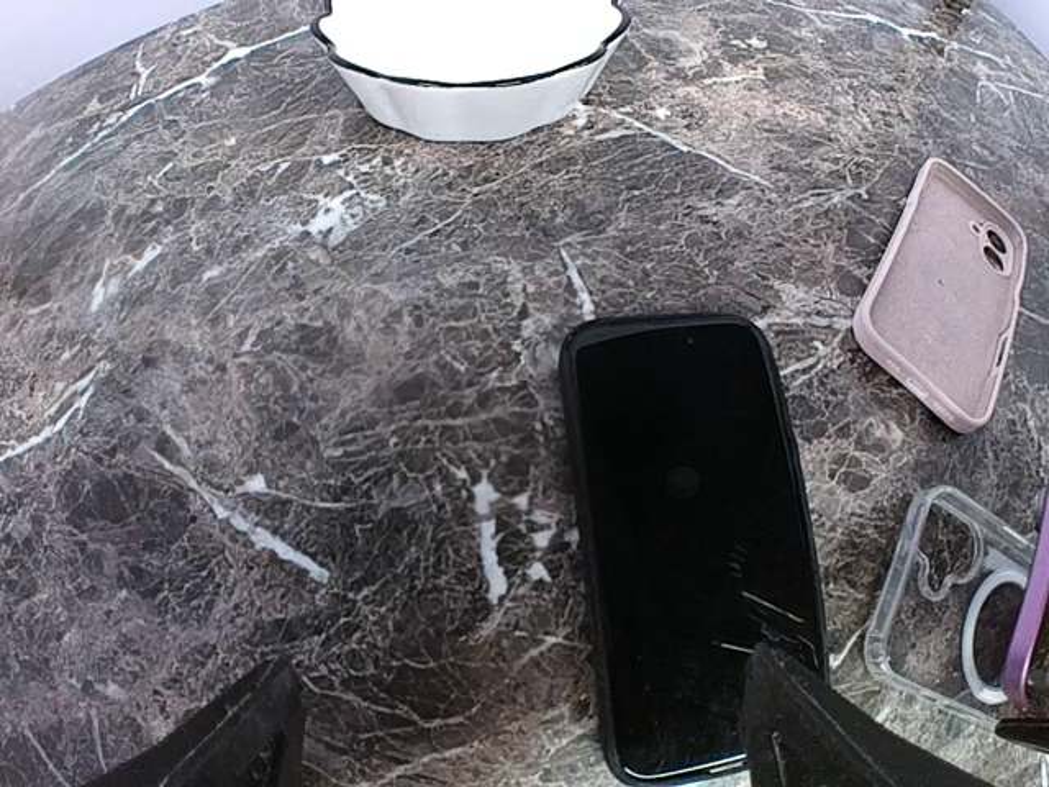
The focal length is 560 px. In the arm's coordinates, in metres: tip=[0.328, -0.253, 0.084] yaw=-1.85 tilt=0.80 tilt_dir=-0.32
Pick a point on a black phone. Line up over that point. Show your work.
Black phone: at (689, 525)
Going straight down, the gripper lands at: (514, 661)
Gap right in the image ≈ 0.053 m
Gap up in the image ≈ 0.039 m
Image right, in the arm's axes = (cos(yaw), sin(yaw)) = (cos(-1.85), sin(-1.85)) = (-0.276, -0.961)
Image up, in the arm's axes = (-sin(yaw), cos(yaw)) = (0.961, -0.276)
Move = gap right · image right + gap up · image up = 0.053 · (-0.276, -0.961) + 0.039 · (0.961, -0.276) = (0.023, -0.062) m
Target = tip + move = (0.328, -0.253) + (0.023, -0.062) = (0.351, -0.315) m
Distance to move = √(0.023² + (-0.062)²) = 0.066 m
Lined up before the move (within 0.02 m)? 0.066 ≥ 0.02, so no
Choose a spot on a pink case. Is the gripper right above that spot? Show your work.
Pink case: at (943, 295)
Going straight down, the gripper lands at: (514, 661)
Gap right in the image ≈ 0.198 m
Gap up in the image ≈ 0.133 m
Image right, in the arm's axes = (cos(yaw), sin(yaw)) = (cos(-1.85), sin(-1.85)) = (-0.276, -0.961)
Image up, in the arm's axes = (-sin(yaw), cos(yaw)) = (0.961, -0.276)
Move = gap right · image right + gap up · image up = 0.198 · (-0.276, -0.961) + 0.133 · (0.961, -0.276) = (0.073, -0.227) m
Target = tip + move = (0.328, -0.253) + (0.073, -0.227) = (0.401, -0.480) m
Distance to move = √(0.073² + (-0.227)²) = 0.238 m
Lined up (within 0.02 m)? 0.238 ≥ 0.02, so no
